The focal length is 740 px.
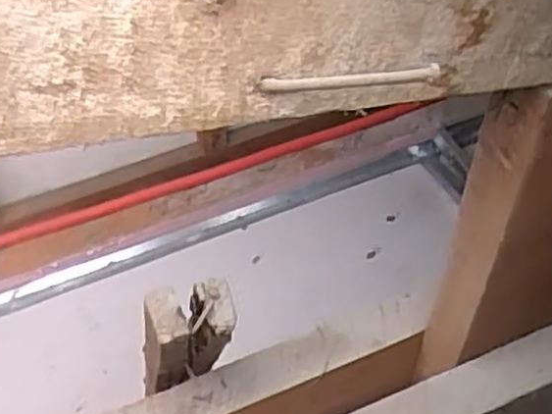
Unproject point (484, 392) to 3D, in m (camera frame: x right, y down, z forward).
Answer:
(0.157, 0.140, 0.579)

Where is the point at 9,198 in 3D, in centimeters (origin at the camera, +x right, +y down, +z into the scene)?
(-48.7, -1.5, 132.4)

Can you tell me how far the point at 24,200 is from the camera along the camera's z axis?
52.42 inches

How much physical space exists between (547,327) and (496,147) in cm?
22.3

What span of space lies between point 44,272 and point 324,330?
0.80 meters

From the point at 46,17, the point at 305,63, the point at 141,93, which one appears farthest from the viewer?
the point at 305,63

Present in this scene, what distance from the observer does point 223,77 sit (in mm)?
301

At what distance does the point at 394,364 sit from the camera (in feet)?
2.09

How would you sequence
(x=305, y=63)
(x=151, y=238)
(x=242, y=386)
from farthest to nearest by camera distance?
(x=151, y=238), (x=242, y=386), (x=305, y=63)

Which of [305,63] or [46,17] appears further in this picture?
[305,63]

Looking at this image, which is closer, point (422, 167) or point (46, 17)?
point (46, 17)

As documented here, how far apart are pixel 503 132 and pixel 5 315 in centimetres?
104.5

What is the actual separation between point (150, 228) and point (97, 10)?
44.02 inches

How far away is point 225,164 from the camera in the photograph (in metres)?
1.40

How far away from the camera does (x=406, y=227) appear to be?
4.510 ft

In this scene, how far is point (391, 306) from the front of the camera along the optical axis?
0.67m

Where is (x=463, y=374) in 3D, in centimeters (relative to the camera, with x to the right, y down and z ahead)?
(14.5, 13.0, 59.4)

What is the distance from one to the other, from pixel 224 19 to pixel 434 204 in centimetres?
115.9

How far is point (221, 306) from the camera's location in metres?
0.52

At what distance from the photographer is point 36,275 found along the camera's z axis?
4.251 ft

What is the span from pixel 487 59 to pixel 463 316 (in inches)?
10.11

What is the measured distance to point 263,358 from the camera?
0.62 m

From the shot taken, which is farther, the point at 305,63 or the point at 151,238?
the point at 151,238
